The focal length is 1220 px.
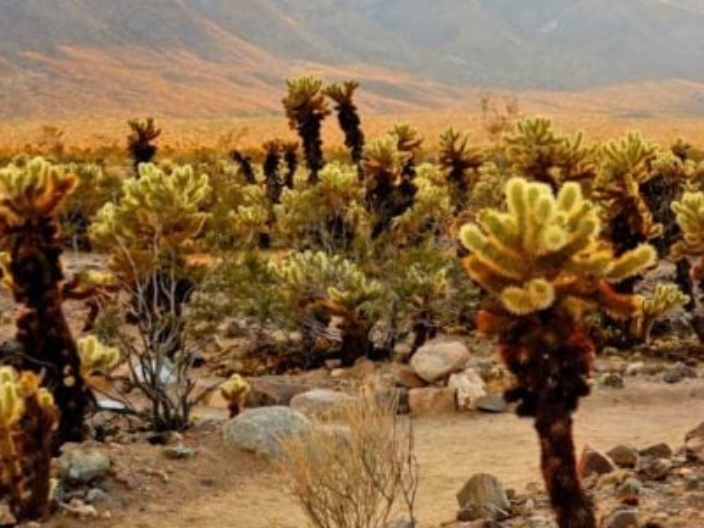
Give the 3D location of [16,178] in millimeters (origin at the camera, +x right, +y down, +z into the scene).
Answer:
(-2890, -738, 10480)

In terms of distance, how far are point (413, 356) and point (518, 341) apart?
957 cm

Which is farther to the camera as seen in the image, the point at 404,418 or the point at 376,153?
the point at 376,153

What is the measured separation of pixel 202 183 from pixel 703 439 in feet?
20.9

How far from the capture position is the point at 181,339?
46.7 ft

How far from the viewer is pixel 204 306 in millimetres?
16620

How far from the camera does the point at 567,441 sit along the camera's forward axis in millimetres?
6041

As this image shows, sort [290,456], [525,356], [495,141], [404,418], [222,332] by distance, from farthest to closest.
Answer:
[495,141], [222,332], [404,418], [290,456], [525,356]

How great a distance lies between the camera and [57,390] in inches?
442

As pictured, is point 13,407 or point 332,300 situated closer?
point 13,407

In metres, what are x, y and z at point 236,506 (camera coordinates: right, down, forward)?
(-1.01, 2.10, 10.56)

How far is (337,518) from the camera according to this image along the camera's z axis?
765cm

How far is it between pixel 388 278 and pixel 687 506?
8.57 meters

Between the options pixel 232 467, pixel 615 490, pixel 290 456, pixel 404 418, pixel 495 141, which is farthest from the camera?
pixel 495 141

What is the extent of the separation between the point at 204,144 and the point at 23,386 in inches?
2141

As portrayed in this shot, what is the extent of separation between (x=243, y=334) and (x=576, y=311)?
1315 centimetres

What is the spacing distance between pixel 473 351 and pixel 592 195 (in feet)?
9.02

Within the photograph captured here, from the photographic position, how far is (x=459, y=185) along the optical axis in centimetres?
2548

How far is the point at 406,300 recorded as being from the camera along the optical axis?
1671 centimetres

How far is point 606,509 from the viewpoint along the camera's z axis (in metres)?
9.12

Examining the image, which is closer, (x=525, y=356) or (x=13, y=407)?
(x=525, y=356)

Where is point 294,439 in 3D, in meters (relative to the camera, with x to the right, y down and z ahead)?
(-0.39, 1.19, 8.24)

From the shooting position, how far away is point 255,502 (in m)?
10.7
